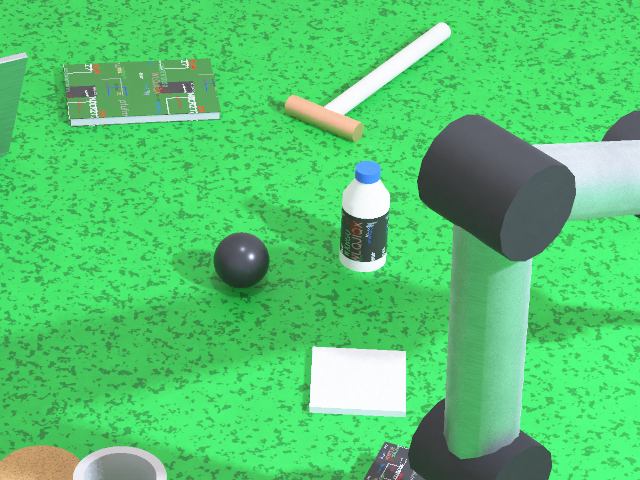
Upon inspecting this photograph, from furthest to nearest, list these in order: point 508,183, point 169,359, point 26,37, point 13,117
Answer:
1. point 26,37
2. point 13,117
3. point 169,359
4. point 508,183

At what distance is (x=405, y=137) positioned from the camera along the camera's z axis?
2956 mm

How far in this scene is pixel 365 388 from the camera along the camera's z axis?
99.16 inches

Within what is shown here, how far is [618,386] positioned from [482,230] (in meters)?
0.619

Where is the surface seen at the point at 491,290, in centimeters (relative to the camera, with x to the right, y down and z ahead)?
(15.7, 4.6, 205.5)

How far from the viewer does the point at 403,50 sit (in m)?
3.088

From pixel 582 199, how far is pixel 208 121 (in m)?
0.974

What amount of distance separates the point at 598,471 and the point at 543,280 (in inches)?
13.60

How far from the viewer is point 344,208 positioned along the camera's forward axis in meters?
2.676

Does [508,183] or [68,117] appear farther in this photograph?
[68,117]

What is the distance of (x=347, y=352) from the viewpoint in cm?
257.0

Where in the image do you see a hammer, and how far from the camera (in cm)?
[364,88], 300.8 cm

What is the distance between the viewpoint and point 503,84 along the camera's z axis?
3.073 metres

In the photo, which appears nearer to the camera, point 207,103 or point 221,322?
point 221,322

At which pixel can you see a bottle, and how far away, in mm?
(364, 220), 2666 mm

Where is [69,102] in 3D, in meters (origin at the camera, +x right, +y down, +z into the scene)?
(-0.332, -0.182, 2.970)

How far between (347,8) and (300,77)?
20.4cm

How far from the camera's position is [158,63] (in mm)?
3058

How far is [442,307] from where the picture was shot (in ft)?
8.726
